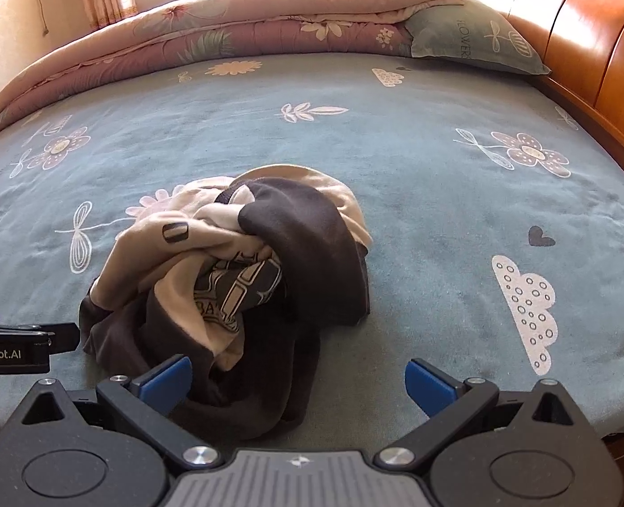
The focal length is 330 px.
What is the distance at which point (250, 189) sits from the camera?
24.9cm

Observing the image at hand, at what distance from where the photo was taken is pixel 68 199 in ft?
1.352

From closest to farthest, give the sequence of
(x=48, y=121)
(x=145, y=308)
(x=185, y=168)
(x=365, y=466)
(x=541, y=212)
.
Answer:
(x=365, y=466) → (x=145, y=308) → (x=541, y=212) → (x=185, y=168) → (x=48, y=121)

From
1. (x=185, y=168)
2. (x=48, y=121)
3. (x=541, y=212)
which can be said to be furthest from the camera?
(x=48, y=121)

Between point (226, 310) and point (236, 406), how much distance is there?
0.059 metres

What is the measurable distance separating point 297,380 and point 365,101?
0.532 meters

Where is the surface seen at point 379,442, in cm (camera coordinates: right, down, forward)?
(4.9, 13.3, 20.6)

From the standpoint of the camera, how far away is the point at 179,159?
0.464 metres

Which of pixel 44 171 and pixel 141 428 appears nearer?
pixel 141 428

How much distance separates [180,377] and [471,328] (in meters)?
0.245

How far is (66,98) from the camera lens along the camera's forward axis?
2.844 feet

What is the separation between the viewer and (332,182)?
31.3 cm

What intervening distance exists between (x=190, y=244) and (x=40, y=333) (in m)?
0.106

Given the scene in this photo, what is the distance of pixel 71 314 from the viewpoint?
0.912 ft

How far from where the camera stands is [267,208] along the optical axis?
0.203 m

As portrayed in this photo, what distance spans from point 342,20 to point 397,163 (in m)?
0.713

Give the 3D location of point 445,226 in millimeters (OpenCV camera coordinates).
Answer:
(148, -31, 350)

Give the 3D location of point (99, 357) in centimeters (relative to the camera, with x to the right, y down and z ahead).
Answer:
(-16.1, 7.5, 20.6)

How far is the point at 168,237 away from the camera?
0.636 feet

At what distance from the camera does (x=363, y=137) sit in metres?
0.481

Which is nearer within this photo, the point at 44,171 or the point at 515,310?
the point at 515,310

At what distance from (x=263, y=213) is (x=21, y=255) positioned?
0.406 m

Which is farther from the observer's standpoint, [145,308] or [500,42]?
[500,42]
